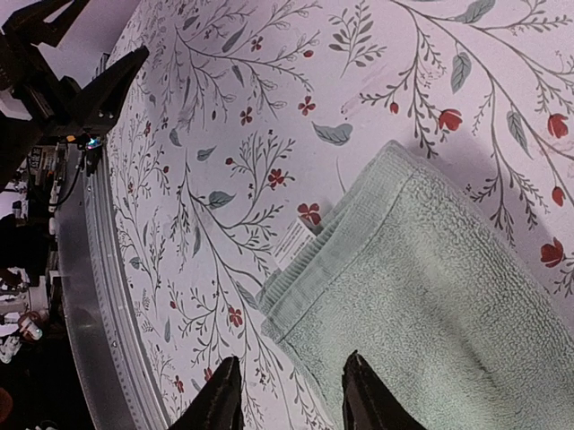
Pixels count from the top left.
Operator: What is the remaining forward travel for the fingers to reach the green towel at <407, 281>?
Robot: I'd say 1.2 in.
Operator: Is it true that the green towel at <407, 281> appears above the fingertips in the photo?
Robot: Yes.
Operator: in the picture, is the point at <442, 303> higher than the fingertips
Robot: Yes.
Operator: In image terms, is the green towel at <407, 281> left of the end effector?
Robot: No.
